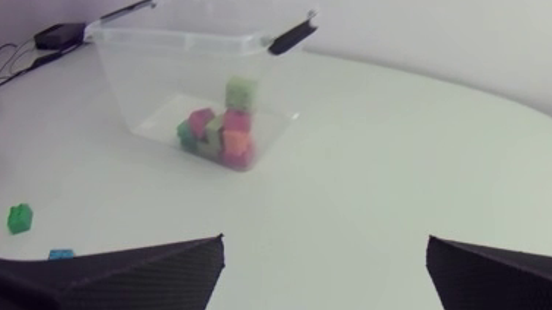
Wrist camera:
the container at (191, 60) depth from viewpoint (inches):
13
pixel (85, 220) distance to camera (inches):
14
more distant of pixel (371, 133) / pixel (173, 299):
pixel (371, 133)
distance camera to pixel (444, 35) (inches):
23
